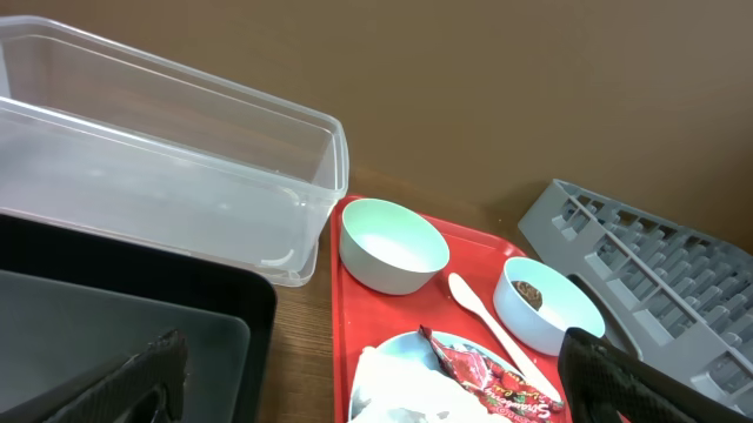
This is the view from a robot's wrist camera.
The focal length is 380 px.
Which side of the fingers is the red snack wrapper at (511, 398) on, and how far over?
1. left 11 centimetres 2. right 11 centimetres
2.
how far do the fingers have to go forward to get to the red snack wrapper at (511, 398)
1. 14 centimetres 2. 2 centimetres 3. 4 centimetres 4. 8 centimetres
1.
